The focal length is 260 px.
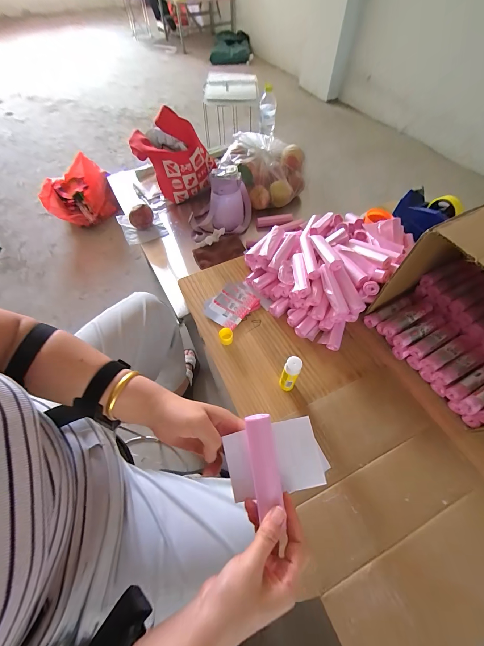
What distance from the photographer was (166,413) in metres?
0.315

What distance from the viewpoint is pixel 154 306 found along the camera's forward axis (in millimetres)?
677

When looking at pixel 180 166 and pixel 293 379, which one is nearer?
pixel 293 379

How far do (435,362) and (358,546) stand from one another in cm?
35.2

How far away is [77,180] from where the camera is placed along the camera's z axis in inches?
72.39

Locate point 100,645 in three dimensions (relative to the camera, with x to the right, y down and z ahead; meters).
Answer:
(-0.142, 0.323, 0.264)

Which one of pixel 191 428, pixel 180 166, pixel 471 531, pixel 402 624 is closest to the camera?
pixel 191 428

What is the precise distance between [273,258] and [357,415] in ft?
1.264

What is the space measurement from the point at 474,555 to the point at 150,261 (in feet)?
3.244

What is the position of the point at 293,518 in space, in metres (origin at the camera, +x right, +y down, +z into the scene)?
(0.057, 0.216, 0.291)

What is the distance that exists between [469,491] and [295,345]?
0.380 meters

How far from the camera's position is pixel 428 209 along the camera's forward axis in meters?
0.715

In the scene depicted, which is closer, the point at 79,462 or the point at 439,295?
the point at 79,462

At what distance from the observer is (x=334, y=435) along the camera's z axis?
486mm

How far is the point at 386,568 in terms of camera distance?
389 mm

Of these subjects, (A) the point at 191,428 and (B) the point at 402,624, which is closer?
(A) the point at 191,428

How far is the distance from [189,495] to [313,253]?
0.577 metres

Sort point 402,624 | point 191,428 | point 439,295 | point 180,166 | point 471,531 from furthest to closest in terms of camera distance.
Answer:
point 180,166 → point 439,295 → point 471,531 → point 402,624 → point 191,428

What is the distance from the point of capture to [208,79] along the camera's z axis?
1892 millimetres

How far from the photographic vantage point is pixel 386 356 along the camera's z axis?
1.898 ft

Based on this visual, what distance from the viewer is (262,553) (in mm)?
259

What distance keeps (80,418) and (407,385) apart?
0.604 meters

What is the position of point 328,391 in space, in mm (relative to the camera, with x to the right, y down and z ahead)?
(177, 141, 544)
